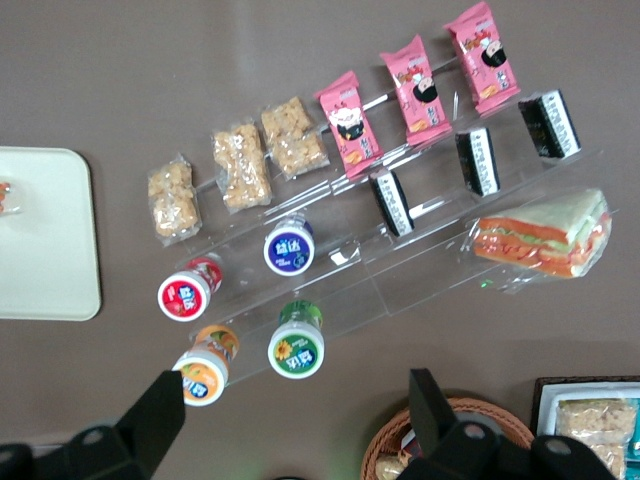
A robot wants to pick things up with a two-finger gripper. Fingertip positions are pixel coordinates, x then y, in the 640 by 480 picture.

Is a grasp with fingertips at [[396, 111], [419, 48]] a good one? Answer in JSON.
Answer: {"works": false, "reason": "too_narrow"}

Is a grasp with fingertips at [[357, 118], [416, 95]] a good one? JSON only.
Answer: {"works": false, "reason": "finger_hits_object"}

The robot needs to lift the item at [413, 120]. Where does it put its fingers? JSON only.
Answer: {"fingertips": [[386, 119], [442, 87]]}

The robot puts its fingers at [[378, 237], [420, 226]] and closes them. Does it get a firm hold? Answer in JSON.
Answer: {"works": true}

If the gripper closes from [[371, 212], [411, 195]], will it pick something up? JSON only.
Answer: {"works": true}

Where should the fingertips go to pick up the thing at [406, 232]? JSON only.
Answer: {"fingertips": [[371, 212], [411, 198]]}

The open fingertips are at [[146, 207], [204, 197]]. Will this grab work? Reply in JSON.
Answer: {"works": true}

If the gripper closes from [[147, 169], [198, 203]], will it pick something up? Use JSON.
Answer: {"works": false, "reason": "finger_hits_object"}

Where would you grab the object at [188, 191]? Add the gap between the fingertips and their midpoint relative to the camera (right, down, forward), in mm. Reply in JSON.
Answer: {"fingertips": [[146, 206], [203, 192]], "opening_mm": 86, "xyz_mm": [-214, -59, 551]}

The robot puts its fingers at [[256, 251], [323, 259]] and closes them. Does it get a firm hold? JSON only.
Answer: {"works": true}

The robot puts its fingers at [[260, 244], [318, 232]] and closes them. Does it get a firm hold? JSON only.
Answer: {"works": true}

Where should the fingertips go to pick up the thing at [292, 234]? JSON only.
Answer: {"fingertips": [[260, 233], [321, 257]]}

